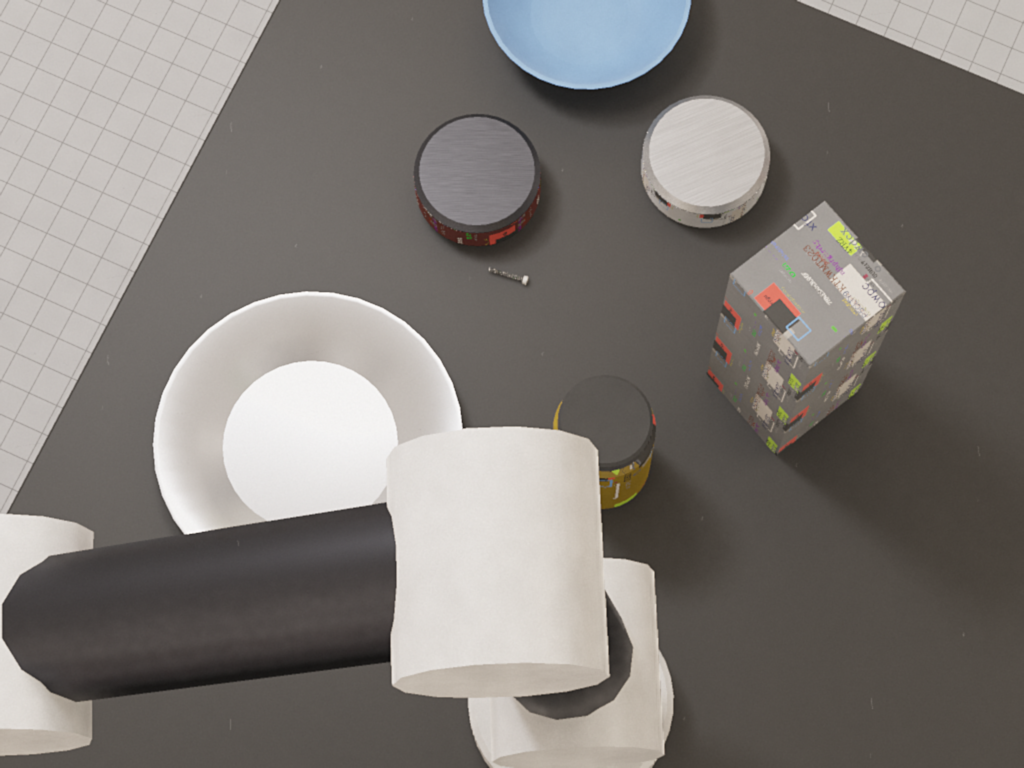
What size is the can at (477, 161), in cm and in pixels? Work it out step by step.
Real size ≈ 8.8 cm
Edge pixels: (477, 114), (477, 245)
Size in pixels = 245 - 114 = 131 px
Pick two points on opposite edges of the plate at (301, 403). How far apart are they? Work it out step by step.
Real size ≈ 19.5 cm
Edge pixels: (155, 426), (449, 380)
Size in pixels = √((449 - 155)² + (426 - 380)²) = 298 px
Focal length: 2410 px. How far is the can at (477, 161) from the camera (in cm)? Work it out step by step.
Depth = focal length × real size / size in pixels = 2410 × 8.8 / 131 = 161.9 cm
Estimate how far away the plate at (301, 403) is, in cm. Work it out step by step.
Depth = focal length × real size / size in pixels = 2410 × 19.5 / 298 = 157.7 cm
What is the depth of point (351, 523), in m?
1.108
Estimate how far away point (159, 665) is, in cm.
114.7
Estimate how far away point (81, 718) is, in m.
1.196
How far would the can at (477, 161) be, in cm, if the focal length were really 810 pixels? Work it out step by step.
Depth = focal length × real size / size in pixels = 810 × 8.8 / 131 = 54.4 cm
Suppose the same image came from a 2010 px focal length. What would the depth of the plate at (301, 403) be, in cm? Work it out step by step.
Depth = focal length × real size / size in pixels = 2010 × 19.5 / 298 = 131.5 cm
